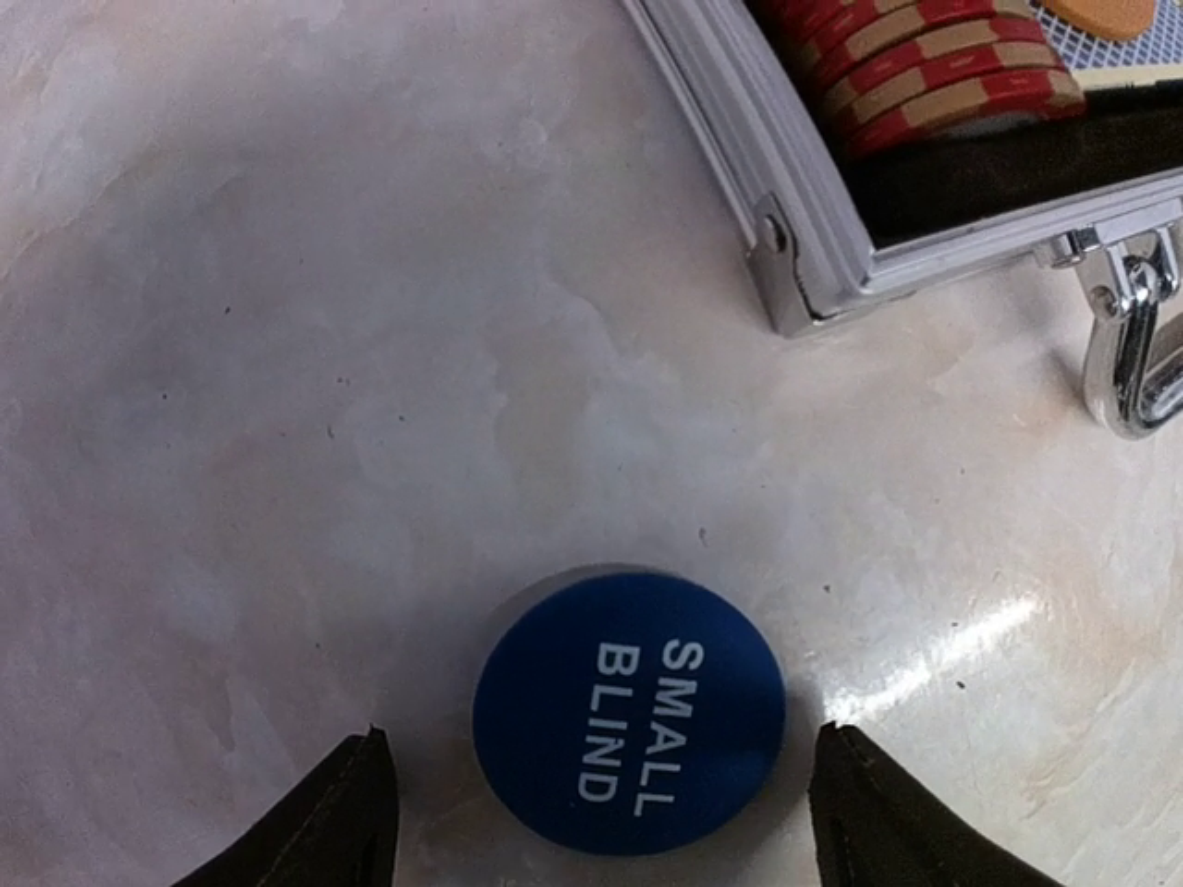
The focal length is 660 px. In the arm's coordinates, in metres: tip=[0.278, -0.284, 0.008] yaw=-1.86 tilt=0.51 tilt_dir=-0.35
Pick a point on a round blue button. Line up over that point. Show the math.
Round blue button: at (631, 703)
Going straight down, the gripper lands at: (601, 767)
Offset right in the image ~ 0.005 m
Offset up in the image ~ 0.012 m
Image right, in the arm's axes = (cos(yaw), sin(yaw)) = (cos(-1.86), sin(-1.86)) = (-0.285, -0.958)
Image up, in the arm's axes = (-sin(yaw), cos(yaw)) = (0.958, -0.285)
Move = offset right * image right + offset up * image up = 0.005 * (-0.285, -0.958) + 0.012 * (0.958, -0.285) = (0.010, -0.008) m
New position = tip + move = (0.278, -0.284) + (0.010, -0.008) = (0.288, -0.292) m
Length of the move = sqrt(0.010**2 + (-0.008)**2) = 0.013 m
Lined up to begin with (within 0.02 m)? 0.013 < 0.02, so yes
